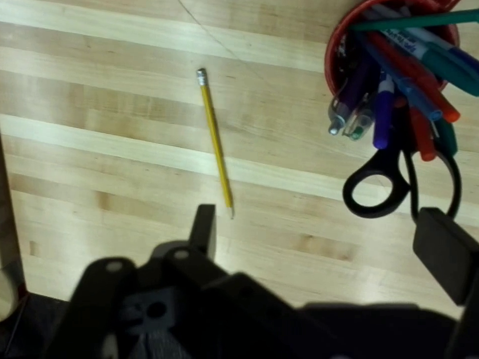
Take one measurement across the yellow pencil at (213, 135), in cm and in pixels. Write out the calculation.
Physical size ~ 17.8 cm
Opposite edges: (200, 68), (231, 218)
Apparent size = sqrt((231 - 200)**2 + (218 - 68)**2) = 153 px
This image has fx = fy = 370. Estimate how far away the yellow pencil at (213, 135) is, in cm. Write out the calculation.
Distance from the camera = focal length * physical size / apparent size = 370 * 17.8 / 153 = 43.0 cm
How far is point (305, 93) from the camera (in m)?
0.369
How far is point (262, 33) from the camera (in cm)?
35.1
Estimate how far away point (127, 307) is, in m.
0.103
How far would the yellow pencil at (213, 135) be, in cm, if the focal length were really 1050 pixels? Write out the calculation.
Distance from the camera = focal length * physical size / apparent size = 1050 * 17.8 / 153 = 122.2 cm
